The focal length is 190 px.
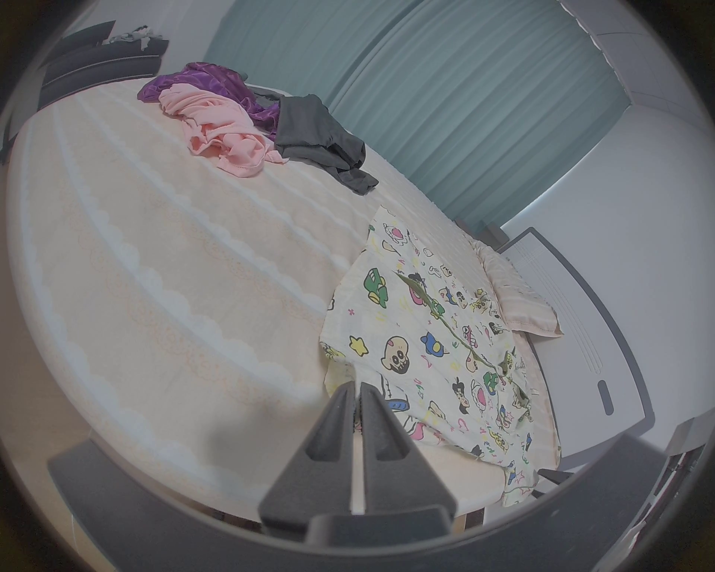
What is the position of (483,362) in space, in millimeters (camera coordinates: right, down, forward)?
(243, 146, 314)

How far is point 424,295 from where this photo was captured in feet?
0.93

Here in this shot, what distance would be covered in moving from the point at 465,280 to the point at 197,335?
63.7cm

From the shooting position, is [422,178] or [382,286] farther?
[422,178]

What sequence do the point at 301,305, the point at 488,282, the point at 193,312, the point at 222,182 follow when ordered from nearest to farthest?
the point at 193,312, the point at 301,305, the point at 222,182, the point at 488,282

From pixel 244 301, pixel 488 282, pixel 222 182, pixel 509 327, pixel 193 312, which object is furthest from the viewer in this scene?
pixel 488 282

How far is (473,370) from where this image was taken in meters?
0.28

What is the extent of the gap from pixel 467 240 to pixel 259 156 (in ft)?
4.02

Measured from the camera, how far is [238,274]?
147mm

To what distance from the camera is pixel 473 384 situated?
0.862 ft

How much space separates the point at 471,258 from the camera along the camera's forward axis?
86.8 cm

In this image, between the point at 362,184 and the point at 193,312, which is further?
the point at 362,184

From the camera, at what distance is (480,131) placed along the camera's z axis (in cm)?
103.6

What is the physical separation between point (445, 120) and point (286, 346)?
1.70m

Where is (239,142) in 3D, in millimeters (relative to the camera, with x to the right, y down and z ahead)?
(-154, -189, 194)

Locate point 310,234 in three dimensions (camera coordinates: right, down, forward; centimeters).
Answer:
(-5.7, -6.5, 23.4)

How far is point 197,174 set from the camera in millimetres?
170

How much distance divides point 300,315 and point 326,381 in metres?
0.06

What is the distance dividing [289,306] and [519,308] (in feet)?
2.98

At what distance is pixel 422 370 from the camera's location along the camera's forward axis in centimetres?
20.4

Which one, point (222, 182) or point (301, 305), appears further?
point (222, 182)

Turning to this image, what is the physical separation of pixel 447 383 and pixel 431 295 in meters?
0.16

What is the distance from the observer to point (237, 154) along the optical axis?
0.20 metres
